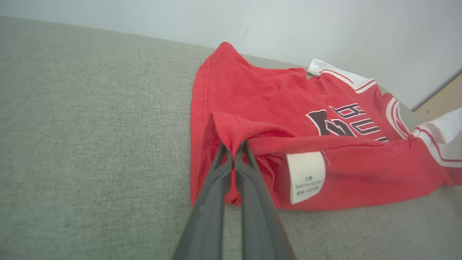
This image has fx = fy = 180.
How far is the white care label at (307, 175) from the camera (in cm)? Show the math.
Actual size ≈ 3.2 cm
Endpoints: (305, 153), (309, 198)
Apparent size = √((309 − 305)² + (198 − 153)²) = 45 px
Depth = focal length × actual size ÷ apparent size = 180 × 3.2 ÷ 45 = 12.8 cm
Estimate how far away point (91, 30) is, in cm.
24.3
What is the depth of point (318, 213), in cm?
15.7
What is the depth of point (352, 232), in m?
0.16
